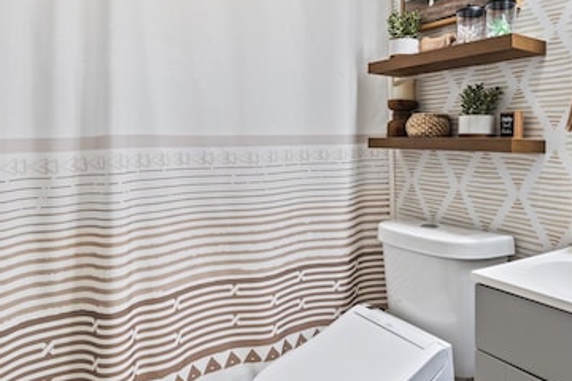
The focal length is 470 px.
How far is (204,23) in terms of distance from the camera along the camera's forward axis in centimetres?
141

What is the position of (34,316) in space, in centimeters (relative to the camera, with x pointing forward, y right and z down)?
(128, -62, 31)

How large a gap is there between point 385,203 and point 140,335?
0.96 metres

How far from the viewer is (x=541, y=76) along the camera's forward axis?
123 cm

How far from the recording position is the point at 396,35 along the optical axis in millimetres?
1586

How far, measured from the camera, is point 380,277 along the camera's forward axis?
1.81 m

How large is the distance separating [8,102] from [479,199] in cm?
134

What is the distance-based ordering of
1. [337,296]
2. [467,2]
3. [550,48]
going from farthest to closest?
[337,296] > [467,2] > [550,48]

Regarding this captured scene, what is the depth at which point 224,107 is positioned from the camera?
1.47 m

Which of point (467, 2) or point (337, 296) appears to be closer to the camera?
point (467, 2)

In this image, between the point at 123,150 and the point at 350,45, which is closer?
the point at 123,150

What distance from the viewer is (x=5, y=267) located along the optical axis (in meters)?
1.23

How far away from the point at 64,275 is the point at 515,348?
3.59 ft

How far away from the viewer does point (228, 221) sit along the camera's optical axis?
4.95ft

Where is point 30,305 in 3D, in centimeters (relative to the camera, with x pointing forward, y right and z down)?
(127, -63, 28)

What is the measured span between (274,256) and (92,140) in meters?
0.66

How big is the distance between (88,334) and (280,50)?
998 millimetres

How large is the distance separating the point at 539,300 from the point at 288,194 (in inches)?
35.6

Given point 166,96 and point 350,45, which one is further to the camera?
point 350,45

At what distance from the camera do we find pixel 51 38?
3.99ft

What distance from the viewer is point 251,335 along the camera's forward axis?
1.57 meters

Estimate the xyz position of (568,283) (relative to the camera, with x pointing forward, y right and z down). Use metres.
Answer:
(1.05, 0.66, 0.22)

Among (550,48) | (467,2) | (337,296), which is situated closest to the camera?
(550,48)
